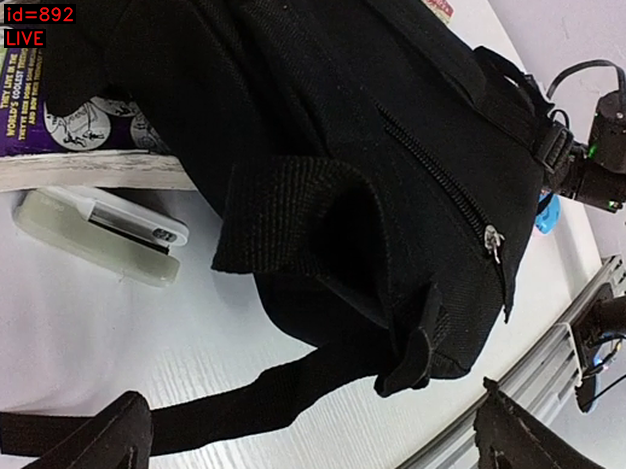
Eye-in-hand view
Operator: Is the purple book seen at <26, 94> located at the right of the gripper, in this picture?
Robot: No
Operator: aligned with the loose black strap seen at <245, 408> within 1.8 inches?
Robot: No
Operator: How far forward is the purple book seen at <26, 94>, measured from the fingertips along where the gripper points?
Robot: About 5.6 inches, forward only.
